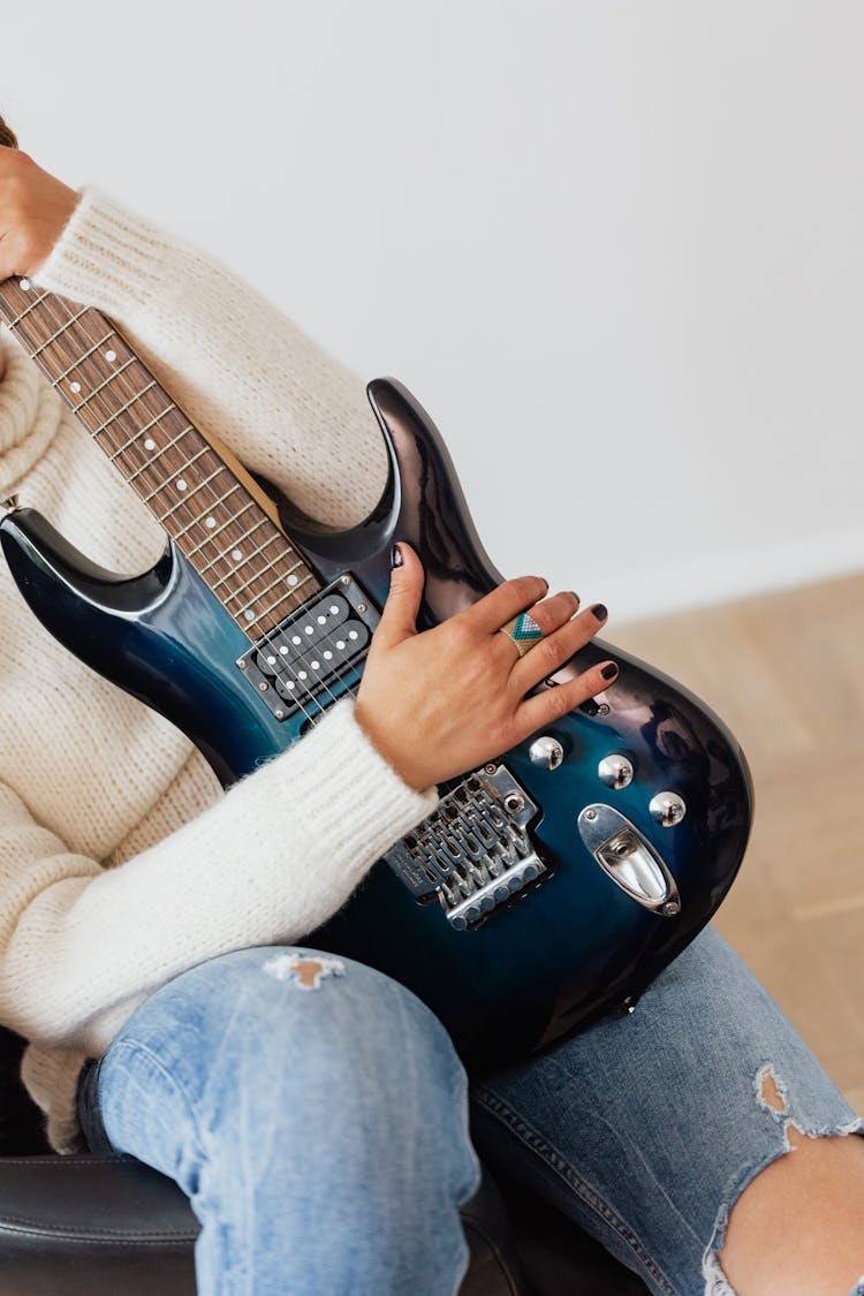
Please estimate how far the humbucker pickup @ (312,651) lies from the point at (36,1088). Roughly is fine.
about 31 cm

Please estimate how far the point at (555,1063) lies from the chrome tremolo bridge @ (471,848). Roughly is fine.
about 15 cm

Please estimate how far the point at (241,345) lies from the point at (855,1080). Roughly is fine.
about 82 cm

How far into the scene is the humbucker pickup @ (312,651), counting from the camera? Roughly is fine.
about 123 cm

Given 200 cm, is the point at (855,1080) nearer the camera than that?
yes

